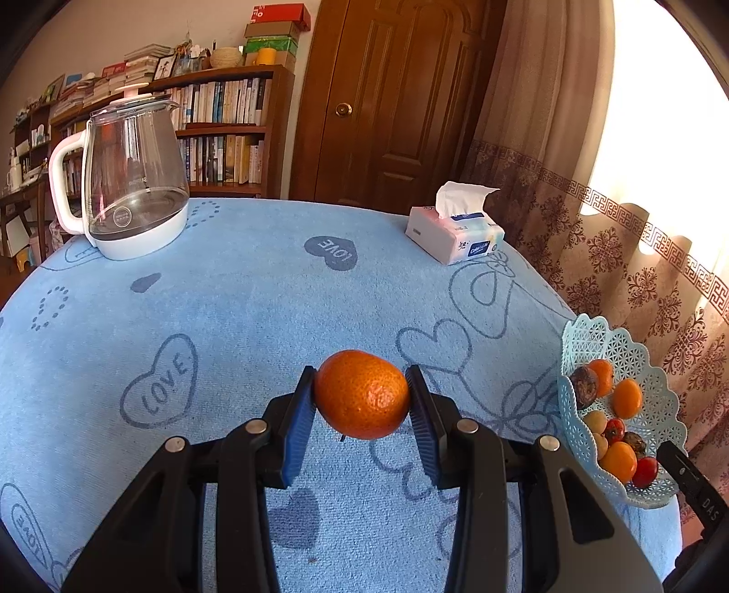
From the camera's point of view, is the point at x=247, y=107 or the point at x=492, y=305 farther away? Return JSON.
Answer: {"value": "point at x=247, y=107"}
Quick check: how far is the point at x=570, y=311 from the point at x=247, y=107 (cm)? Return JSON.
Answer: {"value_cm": 124.2}
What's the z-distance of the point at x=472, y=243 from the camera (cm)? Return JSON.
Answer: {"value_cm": 35.3}
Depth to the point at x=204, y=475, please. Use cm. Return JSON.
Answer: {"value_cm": 5.9}
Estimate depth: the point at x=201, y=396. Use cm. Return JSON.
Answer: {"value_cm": 15.7}
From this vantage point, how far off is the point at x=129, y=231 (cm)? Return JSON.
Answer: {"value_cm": 22.5}
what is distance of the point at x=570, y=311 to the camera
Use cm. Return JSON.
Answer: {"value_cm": 33.2}
